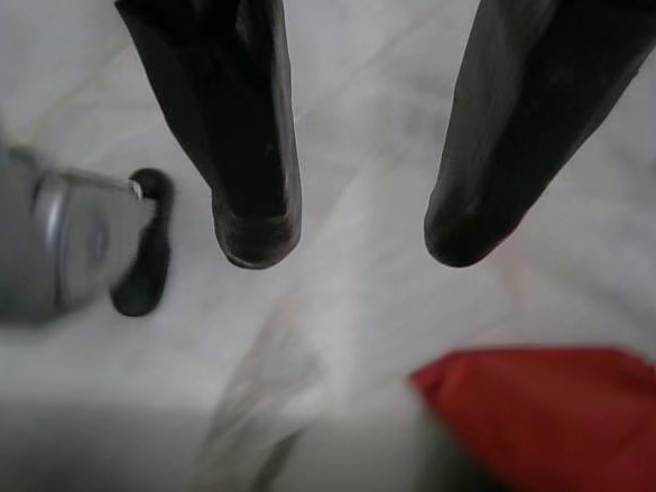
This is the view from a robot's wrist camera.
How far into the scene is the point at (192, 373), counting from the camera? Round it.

That's 59 centimeters.

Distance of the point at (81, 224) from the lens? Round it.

Somewhere near 27 centimeters.

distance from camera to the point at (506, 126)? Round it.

Its depth is about 6 centimeters.

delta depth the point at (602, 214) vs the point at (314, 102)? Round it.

Close to 16 centimeters.

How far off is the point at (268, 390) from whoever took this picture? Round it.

I'd say 60 centimeters.

